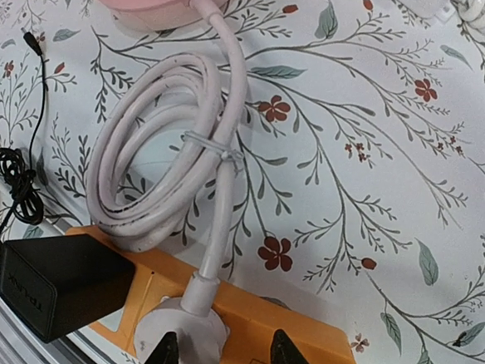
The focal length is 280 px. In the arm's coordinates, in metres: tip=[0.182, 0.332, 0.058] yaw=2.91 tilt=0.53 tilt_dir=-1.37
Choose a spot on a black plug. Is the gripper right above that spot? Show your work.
Black plug: pixel (30, 38)
Spot straight below the gripper: (227, 336)
Offset right in the image: about -0.181 m
Offset up in the image: about 0.202 m
Image right, in the arm's axes = (cos(yaw), sin(yaw)) = (cos(2.91), sin(2.91)) = (-0.973, 0.230)
Image up, in the arm's axes = (-sin(yaw), cos(yaw)) = (-0.230, -0.973)
Move = offset right * image right + offset up * image up = -0.181 * (-0.973, 0.230) + 0.202 * (-0.230, -0.973) = (0.130, -0.238) m
Goal = tip + move = (0.182, 0.332) + (0.130, -0.238) = (0.312, 0.094) m
Length of the move = sqrt(0.130^2 + (-0.238)^2) = 0.271 m
Lined up (within 0.02 m)? 0.271 >= 0.02, so no
